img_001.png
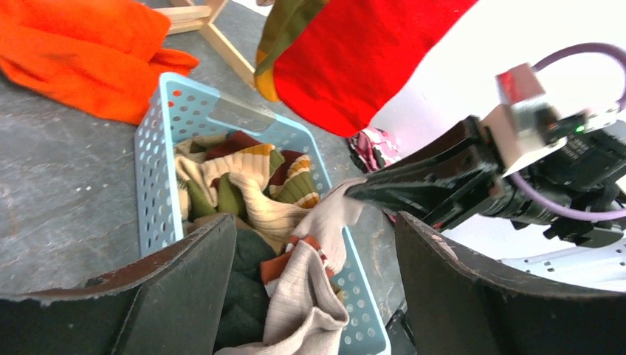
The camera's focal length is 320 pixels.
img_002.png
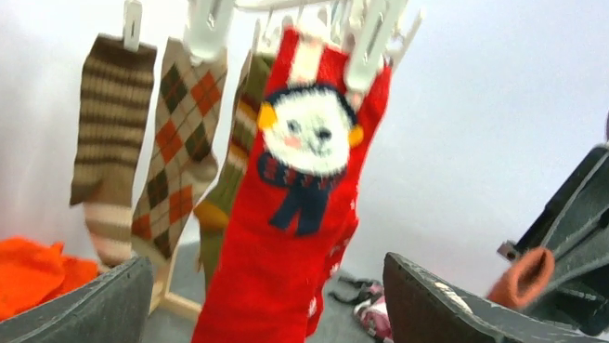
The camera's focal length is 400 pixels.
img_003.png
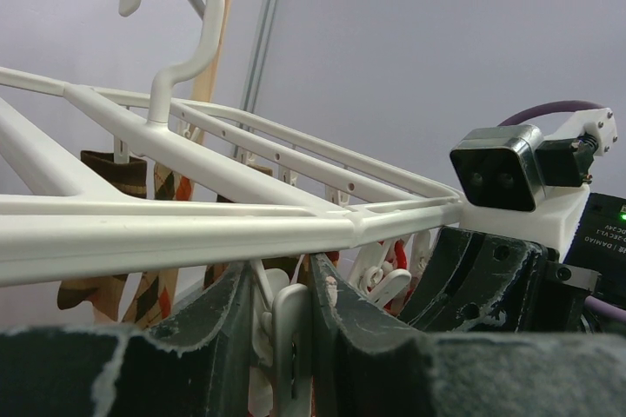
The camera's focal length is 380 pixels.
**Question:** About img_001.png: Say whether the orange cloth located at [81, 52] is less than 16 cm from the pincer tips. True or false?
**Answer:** false

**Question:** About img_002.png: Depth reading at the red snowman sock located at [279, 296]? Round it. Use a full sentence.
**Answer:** Measured from the camera, the red snowman sock located at [279, 296] is 24 cm away.

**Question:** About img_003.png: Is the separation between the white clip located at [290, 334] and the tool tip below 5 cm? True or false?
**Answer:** true

